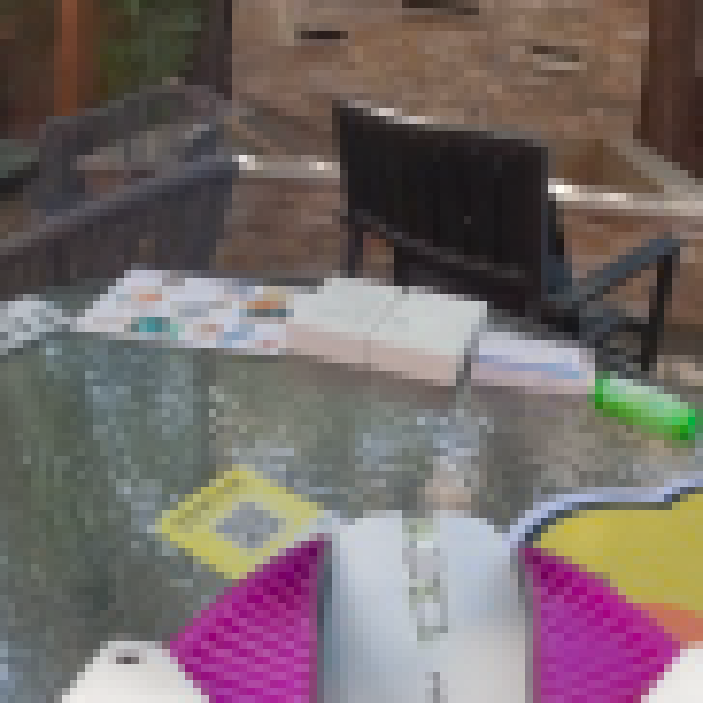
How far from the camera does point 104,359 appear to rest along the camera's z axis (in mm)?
558

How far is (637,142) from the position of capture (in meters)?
3.73

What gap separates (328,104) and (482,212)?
3269mm

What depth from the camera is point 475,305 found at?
0.63 meters

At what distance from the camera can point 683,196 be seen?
7.985 ft

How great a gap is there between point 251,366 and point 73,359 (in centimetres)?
15.9

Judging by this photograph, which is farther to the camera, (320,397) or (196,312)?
(196,312)

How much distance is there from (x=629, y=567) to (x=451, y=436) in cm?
16.7

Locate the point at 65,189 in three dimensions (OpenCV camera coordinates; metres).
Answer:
(-0.979, -0.527, 2.100)

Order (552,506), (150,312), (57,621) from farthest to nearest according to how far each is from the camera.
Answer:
(150,312) > (552,506) > (57,621)

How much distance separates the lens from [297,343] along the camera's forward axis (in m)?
0.58

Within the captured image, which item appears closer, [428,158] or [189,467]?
[189,467]

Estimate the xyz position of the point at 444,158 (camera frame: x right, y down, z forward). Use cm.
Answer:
(14.3, -30.3, 102.5)

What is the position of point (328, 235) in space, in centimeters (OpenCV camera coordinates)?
(-9.1, -43.2, 250.8)

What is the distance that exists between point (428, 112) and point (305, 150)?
81.2 cm

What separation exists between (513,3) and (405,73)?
0.79 meters

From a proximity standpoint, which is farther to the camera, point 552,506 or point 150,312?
point 150,312

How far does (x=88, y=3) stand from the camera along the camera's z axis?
10.223 ft

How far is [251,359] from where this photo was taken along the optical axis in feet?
1.88

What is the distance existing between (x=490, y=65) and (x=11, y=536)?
3.98 m

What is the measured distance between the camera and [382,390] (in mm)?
540

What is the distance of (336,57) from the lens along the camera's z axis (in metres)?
3.87

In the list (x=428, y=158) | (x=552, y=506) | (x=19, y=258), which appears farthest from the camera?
(x=428, y=158)
